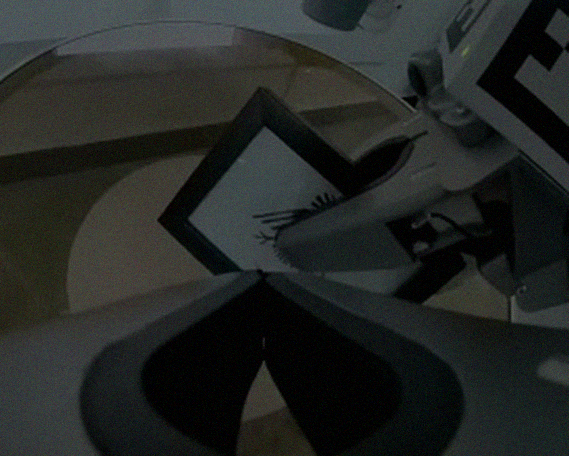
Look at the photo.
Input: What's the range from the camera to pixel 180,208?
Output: Approximately 18.5 cm.
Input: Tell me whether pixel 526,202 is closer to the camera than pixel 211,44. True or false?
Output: True.
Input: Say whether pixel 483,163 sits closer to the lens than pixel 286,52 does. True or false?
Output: True.
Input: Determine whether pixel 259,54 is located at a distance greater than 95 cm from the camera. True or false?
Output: False.
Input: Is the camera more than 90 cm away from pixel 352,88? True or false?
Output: False.
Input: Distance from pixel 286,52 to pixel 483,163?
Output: Approximately 46.9 cm.
